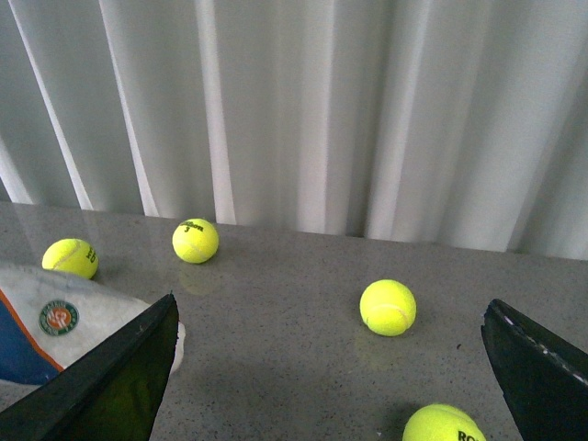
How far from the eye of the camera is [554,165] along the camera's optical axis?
1.947 feet

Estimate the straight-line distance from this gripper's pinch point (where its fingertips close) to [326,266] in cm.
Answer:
49.1

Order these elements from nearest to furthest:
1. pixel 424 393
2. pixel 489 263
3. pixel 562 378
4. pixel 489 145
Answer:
1. pixel 562 378
2. pixel 424 393
3. pixel 489 145
4. pixel 489 263

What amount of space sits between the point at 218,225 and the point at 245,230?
55mm

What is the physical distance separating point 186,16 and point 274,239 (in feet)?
1.218

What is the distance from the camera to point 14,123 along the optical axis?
0.642m

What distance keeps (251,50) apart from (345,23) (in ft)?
0.469

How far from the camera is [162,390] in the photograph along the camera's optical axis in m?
0.091

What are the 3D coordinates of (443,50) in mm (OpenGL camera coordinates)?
(202, 237, -491)

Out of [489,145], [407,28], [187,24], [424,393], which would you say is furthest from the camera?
[489,145]

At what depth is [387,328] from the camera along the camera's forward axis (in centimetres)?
43.9

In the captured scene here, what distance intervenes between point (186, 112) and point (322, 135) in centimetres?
24.0

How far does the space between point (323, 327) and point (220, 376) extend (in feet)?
0.468

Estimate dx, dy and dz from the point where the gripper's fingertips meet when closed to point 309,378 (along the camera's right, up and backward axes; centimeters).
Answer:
(0.8, -14.8, -30.4)

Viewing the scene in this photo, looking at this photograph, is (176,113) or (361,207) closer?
(176,113)

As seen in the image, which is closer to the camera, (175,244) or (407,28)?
(407,28)

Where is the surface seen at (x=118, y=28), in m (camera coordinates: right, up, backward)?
(-0.249, 0.278, -0.511)

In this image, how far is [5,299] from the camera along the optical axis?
8.45 inches

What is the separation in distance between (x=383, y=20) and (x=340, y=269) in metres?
0.368

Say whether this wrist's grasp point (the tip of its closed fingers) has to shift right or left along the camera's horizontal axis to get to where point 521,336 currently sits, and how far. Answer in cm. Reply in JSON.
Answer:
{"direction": "right", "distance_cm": 4.4}

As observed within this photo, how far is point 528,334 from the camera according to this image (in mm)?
82

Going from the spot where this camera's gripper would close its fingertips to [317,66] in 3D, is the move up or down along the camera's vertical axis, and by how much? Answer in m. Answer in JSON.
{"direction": "up", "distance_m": 0.249}

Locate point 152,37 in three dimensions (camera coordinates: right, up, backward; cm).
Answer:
(-21.1, 27.9, -53.8)

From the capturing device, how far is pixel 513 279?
1.869 ft

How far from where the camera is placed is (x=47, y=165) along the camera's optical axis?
70.0 cm

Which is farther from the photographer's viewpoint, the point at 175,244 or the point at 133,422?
the point at 175,244

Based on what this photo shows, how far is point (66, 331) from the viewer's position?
222 mm
